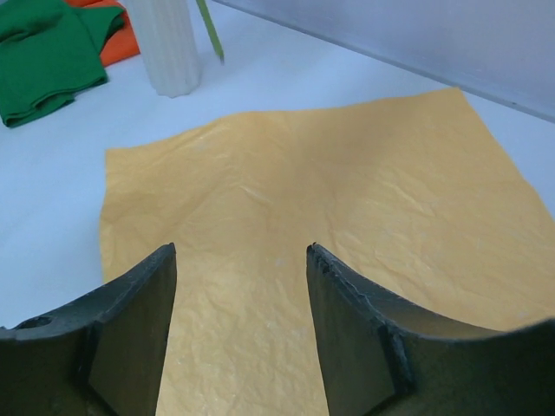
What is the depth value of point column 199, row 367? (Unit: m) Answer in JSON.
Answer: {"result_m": 0.357}
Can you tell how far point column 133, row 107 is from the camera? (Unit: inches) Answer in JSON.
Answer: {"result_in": 22.1}
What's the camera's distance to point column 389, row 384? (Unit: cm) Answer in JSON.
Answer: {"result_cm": 6.6}
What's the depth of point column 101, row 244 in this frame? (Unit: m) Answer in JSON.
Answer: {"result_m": 0.417}
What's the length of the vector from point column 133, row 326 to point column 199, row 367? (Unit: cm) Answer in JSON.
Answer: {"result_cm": 30.0}
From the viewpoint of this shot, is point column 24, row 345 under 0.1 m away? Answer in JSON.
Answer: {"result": true}
